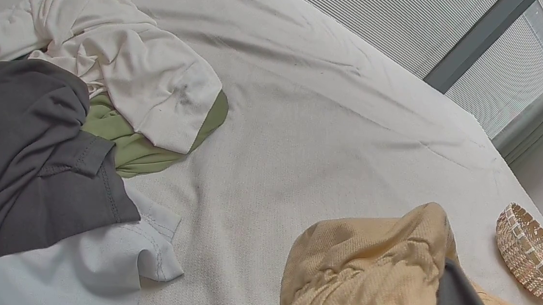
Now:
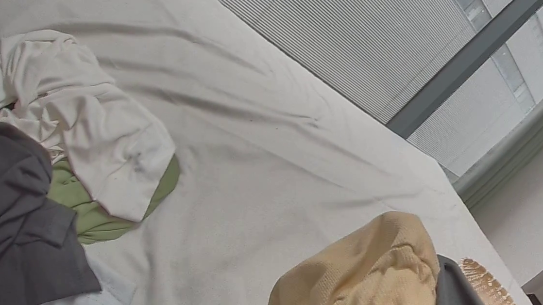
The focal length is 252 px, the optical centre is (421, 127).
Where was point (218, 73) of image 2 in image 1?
[258, 22]
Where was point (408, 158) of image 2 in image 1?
[448, 111]
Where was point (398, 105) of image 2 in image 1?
[433, 61]
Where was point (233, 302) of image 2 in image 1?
[287, 234]
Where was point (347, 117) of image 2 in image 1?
[386, 69]
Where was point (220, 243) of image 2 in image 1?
[272, 175]
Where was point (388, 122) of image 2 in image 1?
[425, 77]
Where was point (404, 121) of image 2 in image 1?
[440, 77]
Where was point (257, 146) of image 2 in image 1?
[303, 88]
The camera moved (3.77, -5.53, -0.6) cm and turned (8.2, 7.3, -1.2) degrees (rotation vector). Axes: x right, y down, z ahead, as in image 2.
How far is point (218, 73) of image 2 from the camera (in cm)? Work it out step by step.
Same point in image 1: (258, 22)
Lens distortion: too large to triangulate
Depth by eye ≈ 47.4 cm
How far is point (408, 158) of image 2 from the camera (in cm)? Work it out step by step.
Same point in image 1: (448, 111)
Lens distortion: small
With the camera's turn undone = (448, 111) rotated by (-8.2, -7.3, 1.2) degrees = (416, 147)
Disparity in y = 147 - 158 = -11 px
Pixels from centre = 147 - 127 = 20 px
Depth = (focal length * move down - pixels from centre * move ahead) / disparity = (252 * (-5.53) - 20 * (-0.6)) / (-11) = (-1393.56 - (-12)) / (-11) = -1381.56 / (-11) = 125.6 cm
